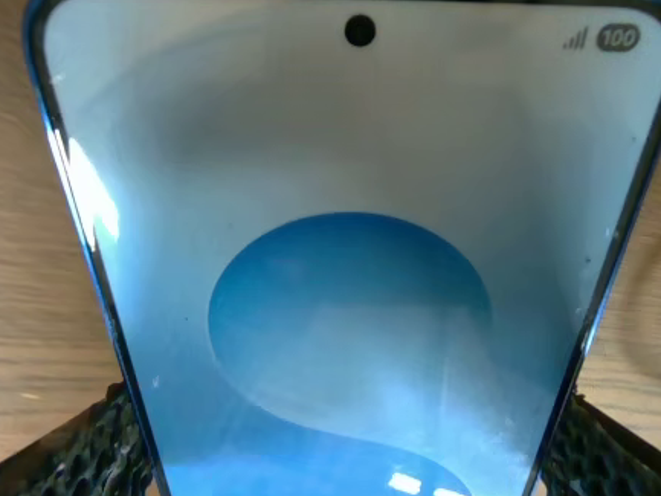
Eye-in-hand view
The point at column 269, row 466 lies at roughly 9 centimetres from the camera.
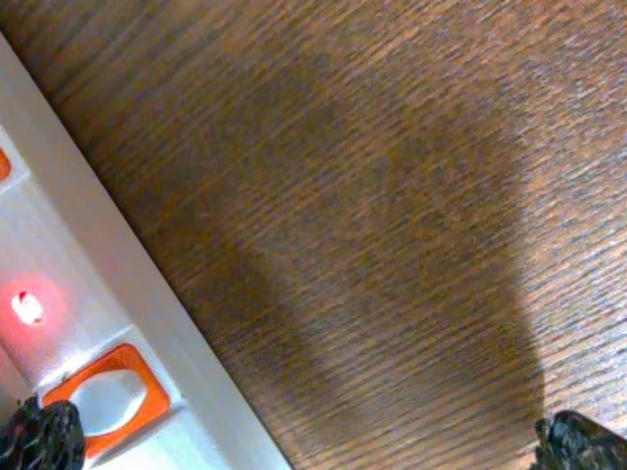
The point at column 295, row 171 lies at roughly 10 centimetres from the camera.
